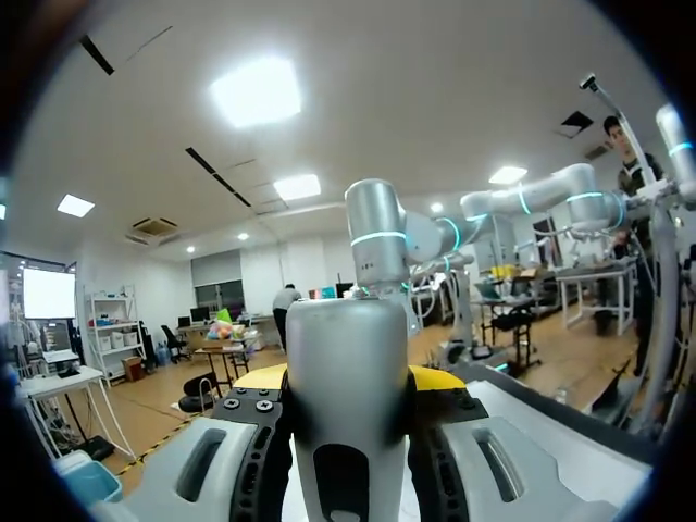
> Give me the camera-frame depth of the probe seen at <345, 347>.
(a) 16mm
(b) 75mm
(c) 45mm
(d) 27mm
(b) 75mm
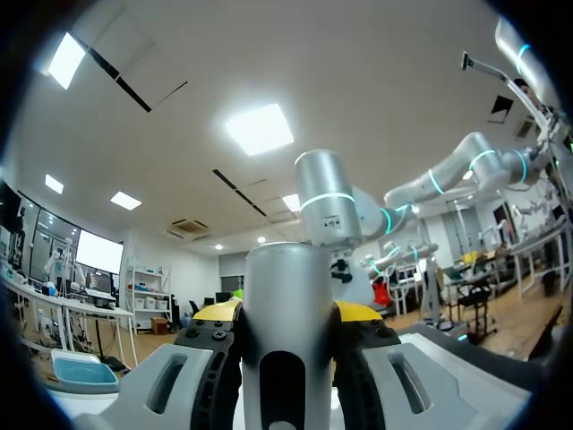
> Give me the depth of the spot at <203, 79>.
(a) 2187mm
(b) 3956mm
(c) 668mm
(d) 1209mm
(d) 1209mm
